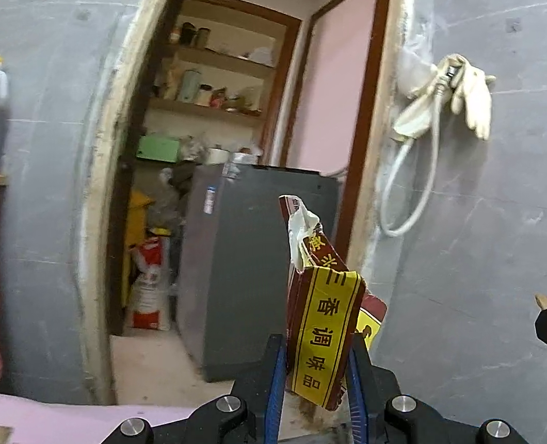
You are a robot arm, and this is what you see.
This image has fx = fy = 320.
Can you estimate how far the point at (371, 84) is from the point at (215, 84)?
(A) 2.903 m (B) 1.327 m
B
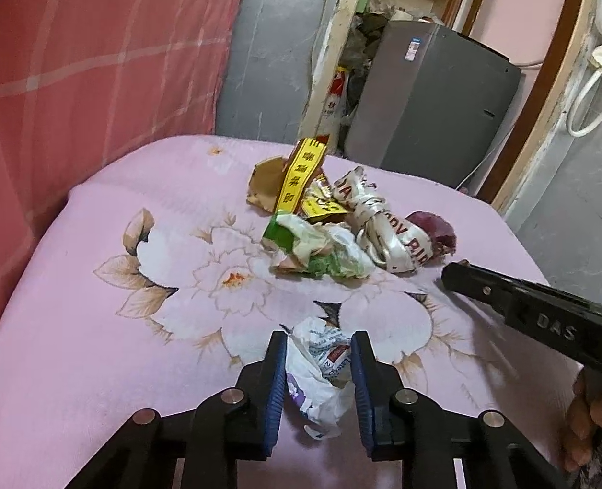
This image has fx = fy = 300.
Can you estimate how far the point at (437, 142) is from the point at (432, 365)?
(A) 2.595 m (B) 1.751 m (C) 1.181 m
C
